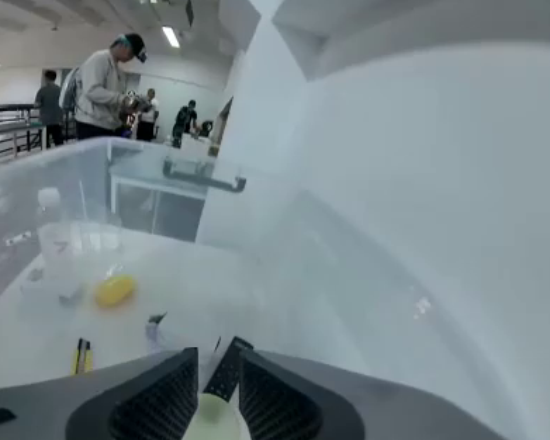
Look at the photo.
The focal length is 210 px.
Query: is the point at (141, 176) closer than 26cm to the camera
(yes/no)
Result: No.
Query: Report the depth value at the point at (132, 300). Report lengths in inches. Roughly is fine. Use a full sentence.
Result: From the viewpoint of this photo, the point at (132, 300) is 13in away.
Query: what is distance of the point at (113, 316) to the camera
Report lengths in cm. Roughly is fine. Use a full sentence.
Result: From the lens, the point at (113, 316) is about 29cm away.
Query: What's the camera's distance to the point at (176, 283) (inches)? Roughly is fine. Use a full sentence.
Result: The distance between the lens and the point at (176, 283) is 17in.
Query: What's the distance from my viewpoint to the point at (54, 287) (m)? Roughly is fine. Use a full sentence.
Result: From the viewpoint of this photo, the point at (54, 287) is 0.24m away.
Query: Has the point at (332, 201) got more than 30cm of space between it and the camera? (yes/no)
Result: Yes.
